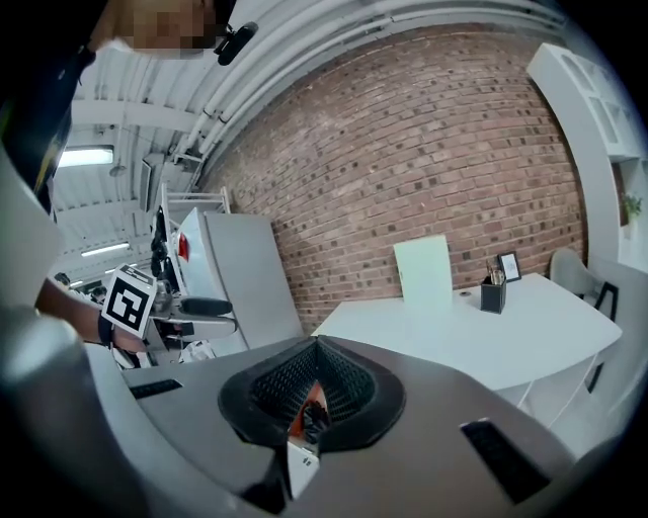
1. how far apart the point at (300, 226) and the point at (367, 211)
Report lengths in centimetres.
47 cm
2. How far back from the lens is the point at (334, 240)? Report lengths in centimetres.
96 cm
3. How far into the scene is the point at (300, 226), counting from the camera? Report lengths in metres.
1.05 m
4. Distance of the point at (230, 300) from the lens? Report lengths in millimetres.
721 mm
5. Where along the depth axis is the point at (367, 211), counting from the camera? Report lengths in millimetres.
829 mm
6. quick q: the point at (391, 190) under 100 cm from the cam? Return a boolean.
true
